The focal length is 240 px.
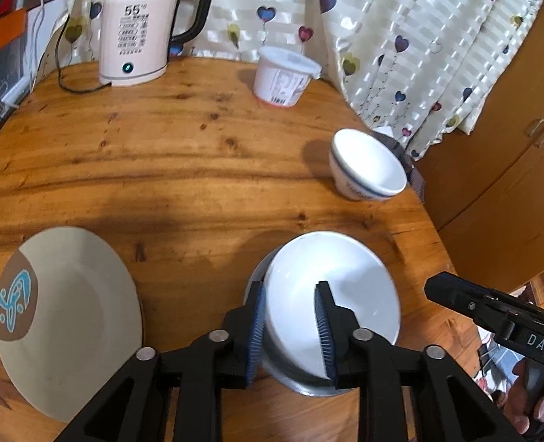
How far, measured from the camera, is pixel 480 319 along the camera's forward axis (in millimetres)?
101

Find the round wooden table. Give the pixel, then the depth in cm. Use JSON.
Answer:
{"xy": [190, 160], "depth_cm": 27.1}

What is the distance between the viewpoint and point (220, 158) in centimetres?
28.7

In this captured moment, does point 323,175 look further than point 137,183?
Yes

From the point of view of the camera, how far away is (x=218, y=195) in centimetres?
25.5

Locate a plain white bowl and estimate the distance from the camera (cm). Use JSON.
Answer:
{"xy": [341, 290], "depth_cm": 15.5}

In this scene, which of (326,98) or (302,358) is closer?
(302,358)

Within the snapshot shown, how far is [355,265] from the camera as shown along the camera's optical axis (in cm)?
16.5

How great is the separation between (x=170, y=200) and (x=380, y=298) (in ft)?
0.694

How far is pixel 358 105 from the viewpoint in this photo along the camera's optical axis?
694 millimetres

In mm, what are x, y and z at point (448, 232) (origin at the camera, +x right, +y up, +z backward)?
(756, -47, -844)

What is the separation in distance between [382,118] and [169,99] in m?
0.833

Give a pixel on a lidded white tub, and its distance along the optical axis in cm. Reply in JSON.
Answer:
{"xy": [283, 76], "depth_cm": 35.2}

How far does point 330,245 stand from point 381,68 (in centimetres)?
78.2

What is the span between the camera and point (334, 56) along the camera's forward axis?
1.571 ft

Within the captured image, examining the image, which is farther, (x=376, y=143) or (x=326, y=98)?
(x=326, y=98)

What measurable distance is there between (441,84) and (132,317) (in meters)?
1.022

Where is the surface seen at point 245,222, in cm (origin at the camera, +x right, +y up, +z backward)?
(-2.7, -0.2, -24.6)

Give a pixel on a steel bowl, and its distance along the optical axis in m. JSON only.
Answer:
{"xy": [309, 387], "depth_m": 0.133}

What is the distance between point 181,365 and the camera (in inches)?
2.58

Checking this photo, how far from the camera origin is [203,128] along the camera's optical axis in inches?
12.24

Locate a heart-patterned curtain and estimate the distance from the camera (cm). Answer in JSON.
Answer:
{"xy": [408, 41], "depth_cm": 54.9}
